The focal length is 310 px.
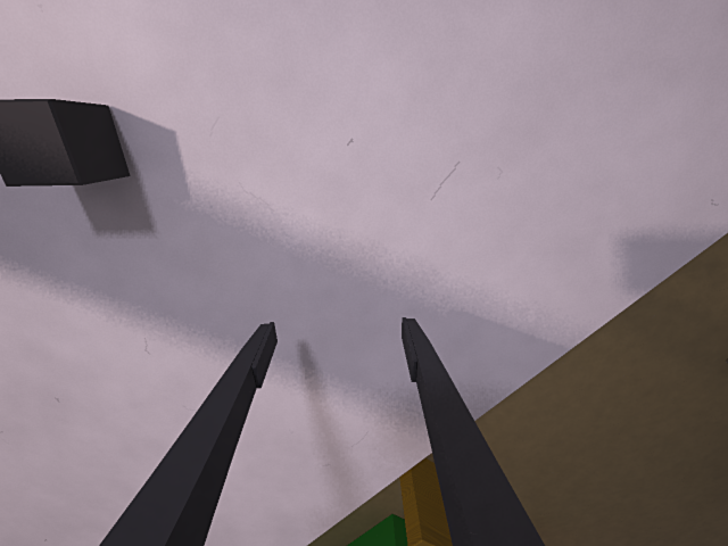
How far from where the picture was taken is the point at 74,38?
0.12 metres

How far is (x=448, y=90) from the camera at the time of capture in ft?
0.43

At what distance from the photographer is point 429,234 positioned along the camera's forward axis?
0.16 metres

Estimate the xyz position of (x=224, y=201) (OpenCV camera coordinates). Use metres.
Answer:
(-0.066, -0.034, 0.147)

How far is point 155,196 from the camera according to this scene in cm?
14.6

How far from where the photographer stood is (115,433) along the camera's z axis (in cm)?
20.9

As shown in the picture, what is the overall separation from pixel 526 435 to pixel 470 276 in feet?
5.55

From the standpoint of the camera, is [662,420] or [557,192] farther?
[662,420]

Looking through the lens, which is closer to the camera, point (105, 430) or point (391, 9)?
point (391, 9)

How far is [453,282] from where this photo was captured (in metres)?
0.17

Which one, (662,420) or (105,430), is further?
(662,420)

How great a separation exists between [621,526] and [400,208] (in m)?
2.70

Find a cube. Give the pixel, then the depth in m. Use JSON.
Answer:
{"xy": [58, 143], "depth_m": 0.110}

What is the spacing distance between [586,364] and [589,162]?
150.8 centimetres

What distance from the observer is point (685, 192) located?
0.15 meters

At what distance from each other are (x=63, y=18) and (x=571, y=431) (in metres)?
1.95

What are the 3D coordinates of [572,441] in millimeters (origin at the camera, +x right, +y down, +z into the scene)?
(1015, 821, 1515)

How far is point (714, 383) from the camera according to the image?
1.38 m
